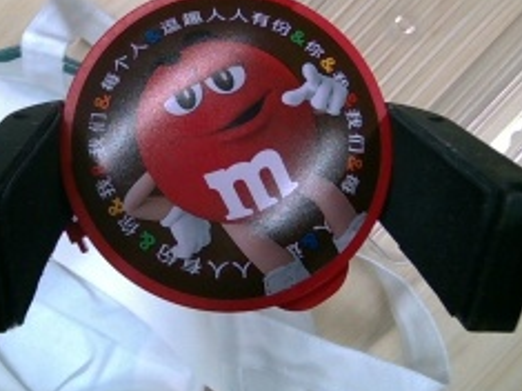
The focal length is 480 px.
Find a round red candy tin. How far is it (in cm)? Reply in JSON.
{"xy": [227, 129], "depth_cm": 9.2}
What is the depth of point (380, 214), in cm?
10.1
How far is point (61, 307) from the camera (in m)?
0.308
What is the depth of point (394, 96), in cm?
30.8
